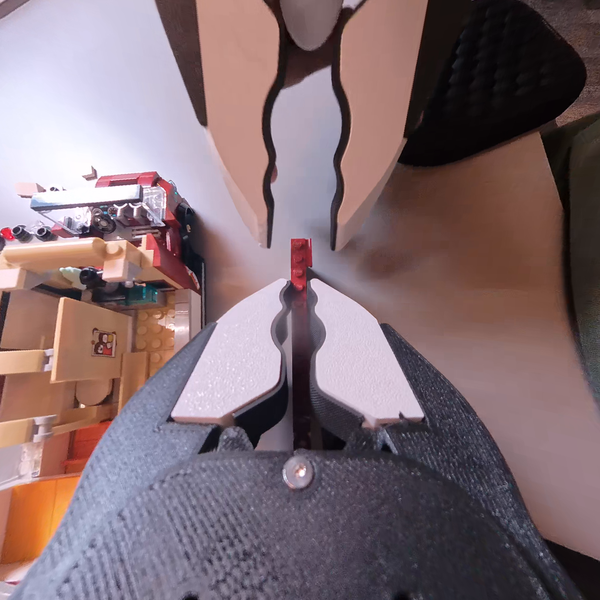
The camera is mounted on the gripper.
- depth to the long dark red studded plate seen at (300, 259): 13.4 cm.
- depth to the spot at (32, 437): 8.9 cm.
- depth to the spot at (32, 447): 10.6 cm.
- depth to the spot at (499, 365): 15.5 cm.
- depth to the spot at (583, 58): 131.5 cm.
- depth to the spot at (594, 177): 15.8 cm.
